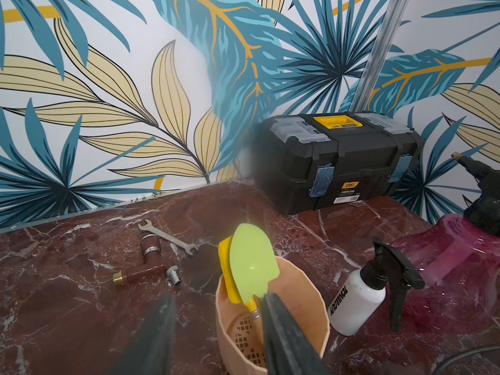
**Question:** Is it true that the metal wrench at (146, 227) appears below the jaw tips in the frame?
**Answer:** Nope

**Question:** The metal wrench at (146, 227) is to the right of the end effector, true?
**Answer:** Nope

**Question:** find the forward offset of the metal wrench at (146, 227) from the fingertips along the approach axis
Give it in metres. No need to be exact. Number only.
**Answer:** 0.34

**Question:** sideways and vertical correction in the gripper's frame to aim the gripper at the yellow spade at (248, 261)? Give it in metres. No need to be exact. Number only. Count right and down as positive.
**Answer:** 0.04, 0.16

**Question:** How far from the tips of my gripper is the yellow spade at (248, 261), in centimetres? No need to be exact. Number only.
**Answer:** 24

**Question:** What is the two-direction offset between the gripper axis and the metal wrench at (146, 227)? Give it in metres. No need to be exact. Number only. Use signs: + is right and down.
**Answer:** -0.16, 0.24

